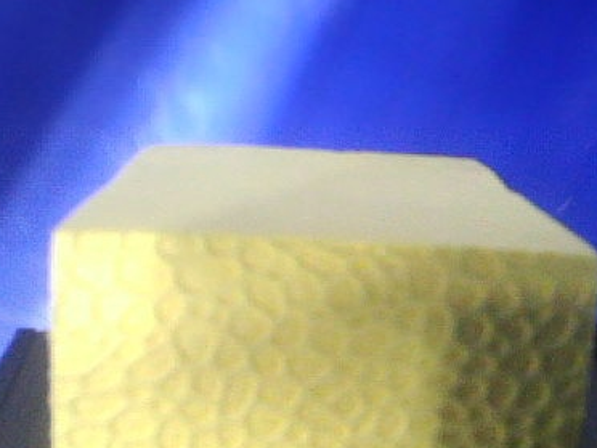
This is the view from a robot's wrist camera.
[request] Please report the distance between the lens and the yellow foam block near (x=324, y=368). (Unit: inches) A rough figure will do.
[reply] 3 inches
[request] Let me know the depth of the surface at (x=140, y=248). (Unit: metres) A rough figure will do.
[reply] 0.08 metres
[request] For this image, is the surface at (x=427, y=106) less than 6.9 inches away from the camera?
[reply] no
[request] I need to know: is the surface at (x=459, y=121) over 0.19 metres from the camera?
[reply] yes
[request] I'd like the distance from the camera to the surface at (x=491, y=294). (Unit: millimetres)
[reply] 79 millimetres
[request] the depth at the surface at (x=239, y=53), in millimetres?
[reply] 343 millimetres
